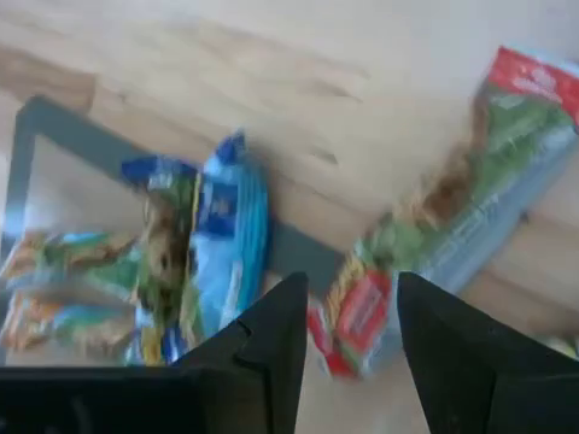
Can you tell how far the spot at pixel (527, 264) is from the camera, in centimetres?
13.4 centimetres

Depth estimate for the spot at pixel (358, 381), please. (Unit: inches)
6.8 inches

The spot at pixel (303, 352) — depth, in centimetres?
9.2 centimetres

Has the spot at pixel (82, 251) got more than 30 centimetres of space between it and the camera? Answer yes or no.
No

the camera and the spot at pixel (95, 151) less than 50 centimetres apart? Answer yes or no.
Yes

